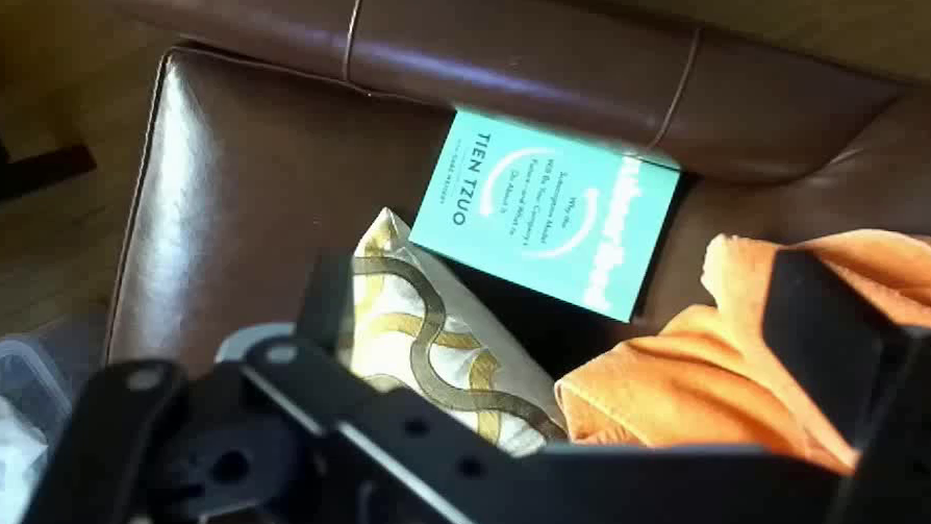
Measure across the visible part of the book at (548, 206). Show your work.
True size ≈ 23.4 cm
Opposite edges: (434, 165), (656, 246)
Size in pixels = √((656 - 434)² + (246 - 165)²) = 236 px
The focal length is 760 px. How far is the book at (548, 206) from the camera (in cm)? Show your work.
Depth = focal length · true size / size in pixels = 760 · 23.4 / 236 = 75.4 cm
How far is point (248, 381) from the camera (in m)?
0.111
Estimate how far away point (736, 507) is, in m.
0.087
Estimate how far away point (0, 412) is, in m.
1.094
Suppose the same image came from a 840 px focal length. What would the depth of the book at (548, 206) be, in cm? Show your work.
Depth = focal length · true size / size in pixels = 840 · 23.4 / 236 = 83.3 cm
